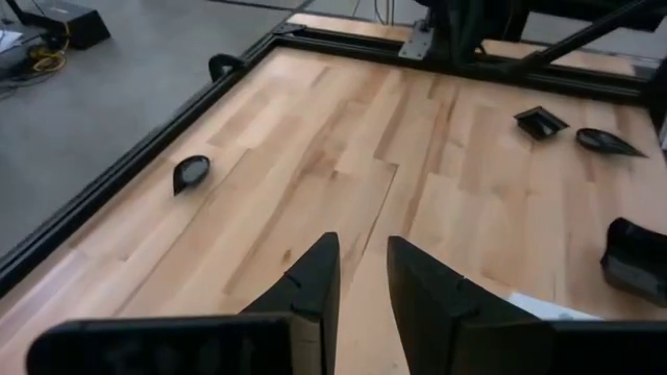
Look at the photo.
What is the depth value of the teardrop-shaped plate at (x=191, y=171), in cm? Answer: Relative to the camera, the teardrop-shaped plate at (x=191, y=171) sits at a depth of 48.8cm.
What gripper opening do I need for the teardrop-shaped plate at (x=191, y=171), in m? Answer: The teardrop-shaped plate at (x=191, y=171) is approximately 0.057m in width.
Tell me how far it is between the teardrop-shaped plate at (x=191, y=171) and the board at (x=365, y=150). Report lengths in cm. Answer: The actual distance between the teardrop-shaped plate at (x=191, y=171) and the board at (x=365, y=150) is close to 26.0cm.
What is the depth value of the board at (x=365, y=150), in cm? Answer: The distance from the camera to the board at (x=365, y=150) is 52.3cm.
